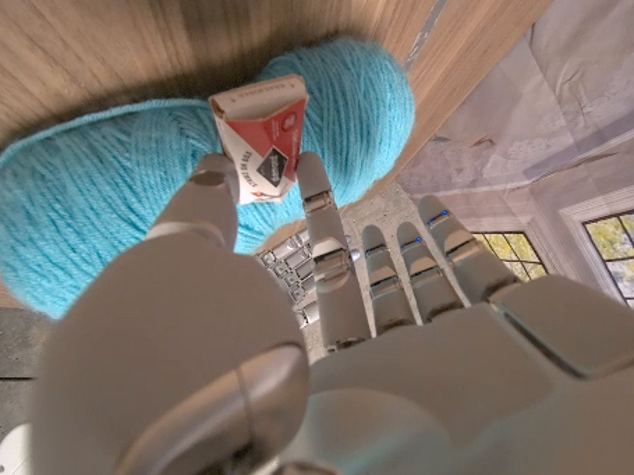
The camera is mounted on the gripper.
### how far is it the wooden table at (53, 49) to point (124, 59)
1.1 inches

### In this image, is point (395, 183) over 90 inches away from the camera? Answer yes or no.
no

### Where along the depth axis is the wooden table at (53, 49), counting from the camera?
6.3 inches

